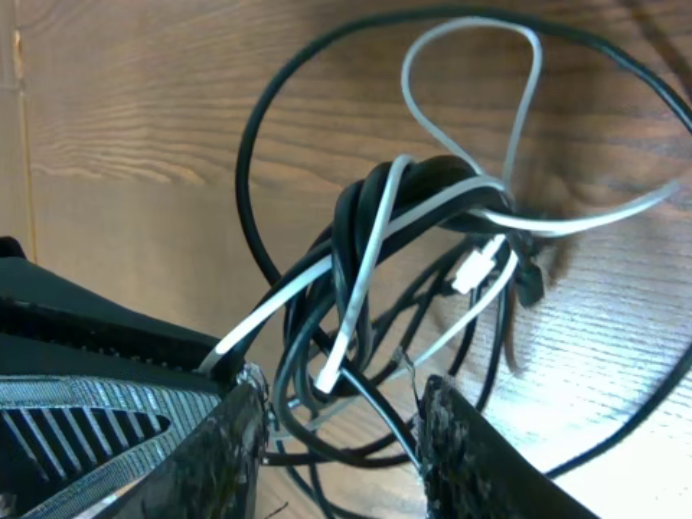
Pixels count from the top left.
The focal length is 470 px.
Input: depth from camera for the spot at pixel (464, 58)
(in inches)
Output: I'd say 9 inches.
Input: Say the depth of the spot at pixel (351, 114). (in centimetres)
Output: Around 29 centimetres.
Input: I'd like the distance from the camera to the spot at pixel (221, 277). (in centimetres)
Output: It's 41 centimetres away.
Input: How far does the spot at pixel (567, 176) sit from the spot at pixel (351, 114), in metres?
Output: Close to 0.13 metres.
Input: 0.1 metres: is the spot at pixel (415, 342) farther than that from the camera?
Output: yes
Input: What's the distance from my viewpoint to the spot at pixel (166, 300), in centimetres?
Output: The spot at pixel (166, 300) sits about 48 centimetres away.
